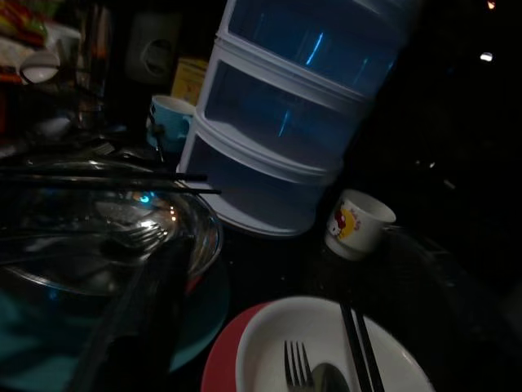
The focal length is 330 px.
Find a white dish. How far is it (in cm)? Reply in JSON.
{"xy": [308, 320], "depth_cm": 28.2}
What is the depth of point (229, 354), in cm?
23.7
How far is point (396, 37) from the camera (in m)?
0.401
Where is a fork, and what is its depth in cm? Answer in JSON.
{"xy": [296, 361], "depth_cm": 26.5}
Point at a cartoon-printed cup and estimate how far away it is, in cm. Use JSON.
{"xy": [360, 216], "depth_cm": 44.9}
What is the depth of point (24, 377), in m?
0.195
